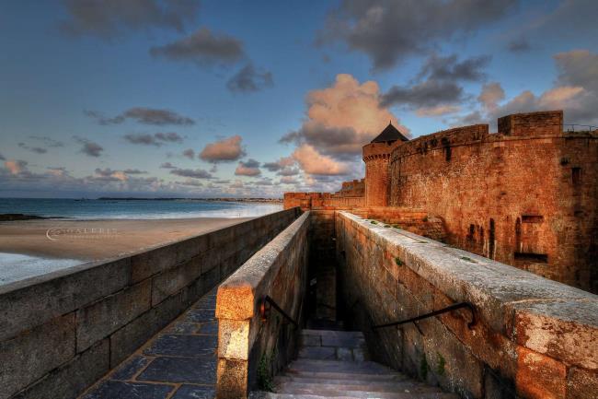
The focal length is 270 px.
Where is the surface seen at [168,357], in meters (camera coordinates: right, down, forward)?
(-1.33, 1.61, 2.80)

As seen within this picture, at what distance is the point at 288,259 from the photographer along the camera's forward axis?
12.9ft

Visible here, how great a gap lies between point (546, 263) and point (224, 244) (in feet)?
54.0

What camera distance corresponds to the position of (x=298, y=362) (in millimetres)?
4363

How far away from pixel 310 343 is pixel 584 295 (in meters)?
5.02

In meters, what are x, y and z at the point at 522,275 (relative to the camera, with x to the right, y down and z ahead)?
(1.78, 0.60, 2.19)

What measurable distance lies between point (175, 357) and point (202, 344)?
0.35 m

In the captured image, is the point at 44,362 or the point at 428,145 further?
the point at 428,145

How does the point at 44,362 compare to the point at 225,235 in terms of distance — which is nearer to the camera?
the point at 44,362

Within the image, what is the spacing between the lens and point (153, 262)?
130 inches

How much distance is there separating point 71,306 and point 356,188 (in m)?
44.4

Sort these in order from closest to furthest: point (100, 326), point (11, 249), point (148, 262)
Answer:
point (100, 326)
point (148, 262)
point (11, 249)

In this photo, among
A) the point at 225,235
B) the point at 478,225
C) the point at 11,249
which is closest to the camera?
the point at 225,235

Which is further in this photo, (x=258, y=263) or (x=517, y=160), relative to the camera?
(x=517, y=160)

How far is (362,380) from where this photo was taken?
326 cm

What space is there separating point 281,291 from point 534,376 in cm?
236

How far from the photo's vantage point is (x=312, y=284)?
1304 cm

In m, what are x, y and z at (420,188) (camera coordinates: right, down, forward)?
(7.87, -0.71, 17.73)

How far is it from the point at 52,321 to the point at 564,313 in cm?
327

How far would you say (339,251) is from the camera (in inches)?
464

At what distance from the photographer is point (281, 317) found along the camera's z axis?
3307 mm

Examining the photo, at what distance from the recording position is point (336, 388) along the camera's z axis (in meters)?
2.51

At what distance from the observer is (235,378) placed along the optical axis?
1.81m
